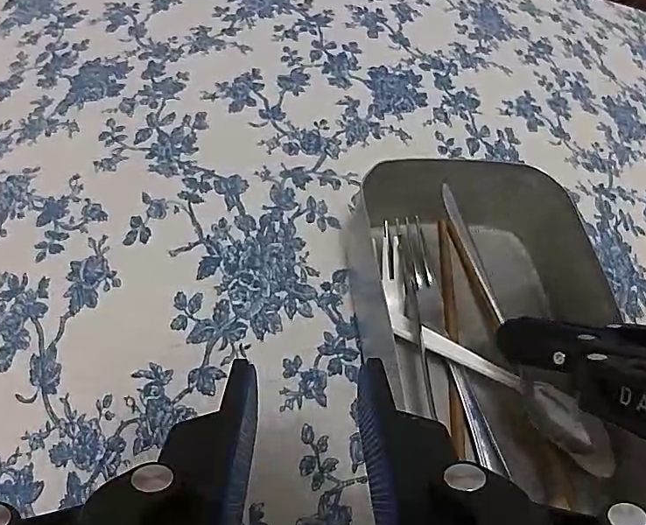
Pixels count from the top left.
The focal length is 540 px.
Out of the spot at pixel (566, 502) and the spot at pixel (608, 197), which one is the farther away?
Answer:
The spot at pixel (608, 197)
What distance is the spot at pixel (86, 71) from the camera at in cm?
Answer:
Around 37.2 centimetres
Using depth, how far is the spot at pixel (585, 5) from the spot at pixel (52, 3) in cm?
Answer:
Around 63.3 centimetres
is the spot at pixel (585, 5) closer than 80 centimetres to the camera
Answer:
Yes
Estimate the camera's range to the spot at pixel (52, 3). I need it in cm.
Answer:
Around 43.4 centimetres
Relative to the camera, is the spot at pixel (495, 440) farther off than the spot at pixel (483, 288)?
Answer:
No
